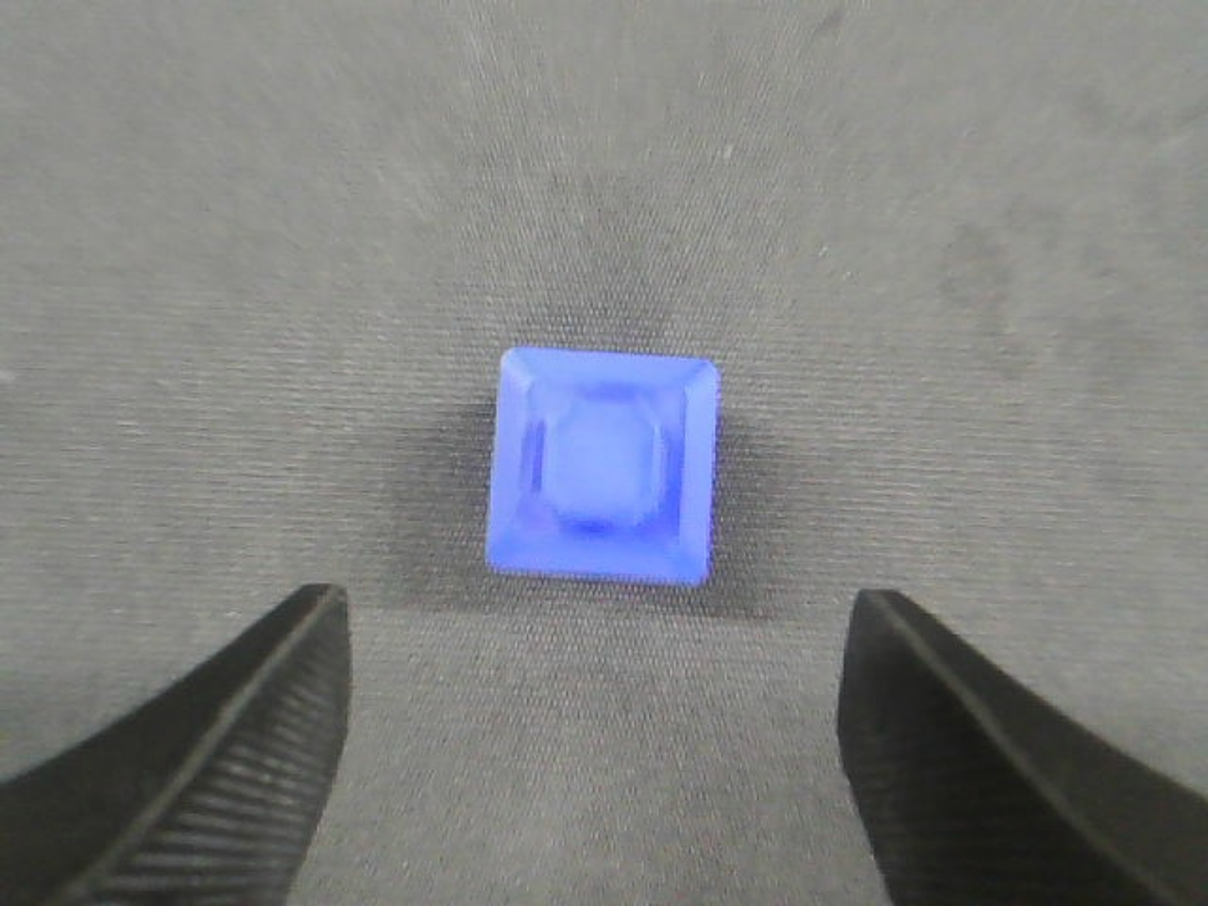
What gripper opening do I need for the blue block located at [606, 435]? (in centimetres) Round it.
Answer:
5 centimetres wide.
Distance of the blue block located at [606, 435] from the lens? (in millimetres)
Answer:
Somewhere near 178 millimetres.
